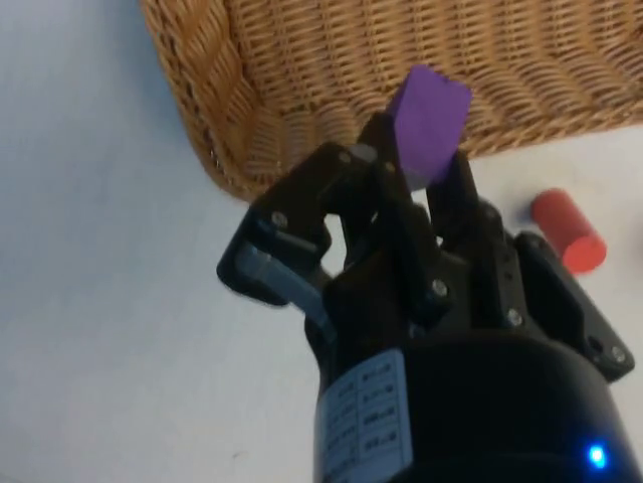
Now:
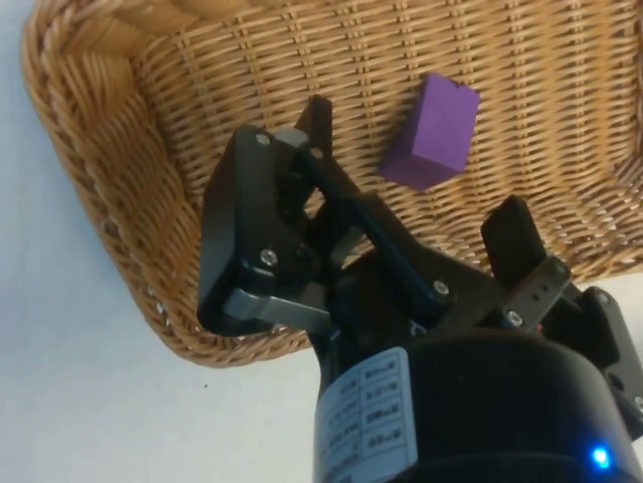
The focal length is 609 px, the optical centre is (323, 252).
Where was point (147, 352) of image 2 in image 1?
[184, 207]
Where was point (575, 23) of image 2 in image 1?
out of view
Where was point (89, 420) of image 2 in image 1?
[127, 276]
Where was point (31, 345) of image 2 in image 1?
[76, 193]
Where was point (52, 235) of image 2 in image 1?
[102, 77]
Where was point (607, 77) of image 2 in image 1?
out of view
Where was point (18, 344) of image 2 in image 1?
[64, 192]
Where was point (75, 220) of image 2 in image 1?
[124, 61]
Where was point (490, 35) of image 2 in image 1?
out of view
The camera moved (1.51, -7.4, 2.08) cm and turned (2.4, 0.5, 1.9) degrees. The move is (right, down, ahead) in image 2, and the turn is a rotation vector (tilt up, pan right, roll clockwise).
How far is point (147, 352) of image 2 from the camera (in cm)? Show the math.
Match in image 1: (184, 207)
Lens distortion: small
With the camera's turn undone = (184, 207) rotated by (-2.4, -0.5, -1.9) degrees = (178, 237)
Shift in y = 237 - 352 = -115 px
Pixels from centre = 237 - 252 = -15 px
Depth = (focal length × move down - pixels from centre × move ahead) / shift = (609 × (-7.4) - (-15) × 2.08) / (-115) = (-4506.6 - (-31.2)) / (-115) = -4475.4 / (-115) = 38.9 cm
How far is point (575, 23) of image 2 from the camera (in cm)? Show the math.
Match in image 1: out of view, so can't triangulate
Depth ≈ 30.0 cm
